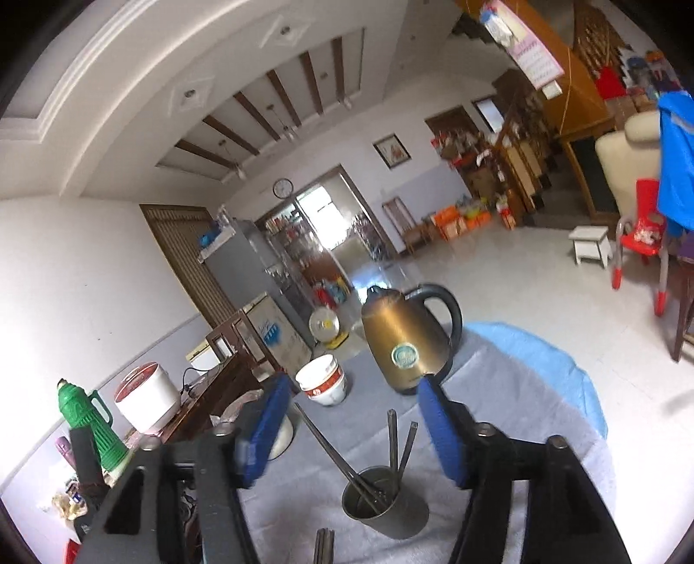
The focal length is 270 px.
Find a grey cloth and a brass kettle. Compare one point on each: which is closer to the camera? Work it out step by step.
Grey cloth: pixel (297, 498), depth ≈ 42.4 cm
Brass kettle: pixel (410, 345), depth ≈ 50.1 cm
Depths: 42.4 < 50.1
Answer: grey cloth
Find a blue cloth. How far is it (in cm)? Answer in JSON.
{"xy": [555, 367], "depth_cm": 34.1}
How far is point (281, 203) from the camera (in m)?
4.37
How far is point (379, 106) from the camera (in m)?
3.83
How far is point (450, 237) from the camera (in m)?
3.97
